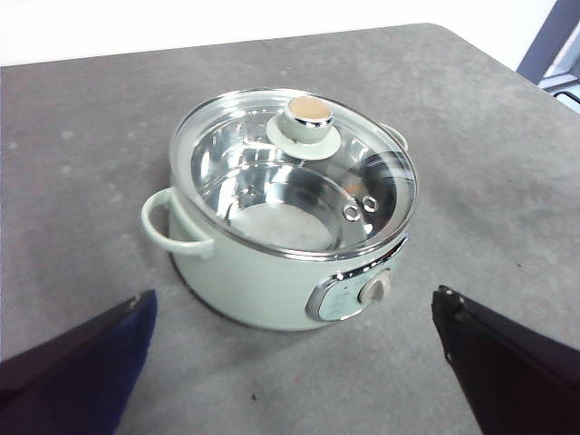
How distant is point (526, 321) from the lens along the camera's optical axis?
0.487 metres

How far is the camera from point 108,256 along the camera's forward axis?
45.2cm

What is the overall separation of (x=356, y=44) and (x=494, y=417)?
95.8 cm

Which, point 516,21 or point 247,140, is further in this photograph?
point 516,21

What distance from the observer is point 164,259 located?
46.2cm

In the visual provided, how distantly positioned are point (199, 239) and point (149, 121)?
0.356 metres

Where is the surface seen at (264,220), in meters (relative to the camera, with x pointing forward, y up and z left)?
(0.500, -0.003, 0.040)

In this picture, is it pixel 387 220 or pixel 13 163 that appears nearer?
pixel 387 220

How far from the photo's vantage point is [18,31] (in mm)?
630

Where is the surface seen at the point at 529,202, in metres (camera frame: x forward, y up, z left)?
(0.644, 0.024, -0.362)

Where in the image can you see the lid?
(294, 167)

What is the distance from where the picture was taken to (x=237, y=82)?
2.437 ft

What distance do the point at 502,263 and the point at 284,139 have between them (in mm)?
361

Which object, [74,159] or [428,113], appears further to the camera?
[428,113]

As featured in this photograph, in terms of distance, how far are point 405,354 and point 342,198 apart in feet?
0.604

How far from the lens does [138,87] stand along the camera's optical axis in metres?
0.678

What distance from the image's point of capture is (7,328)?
380 mm

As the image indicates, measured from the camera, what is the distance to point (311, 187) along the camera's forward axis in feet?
1.624
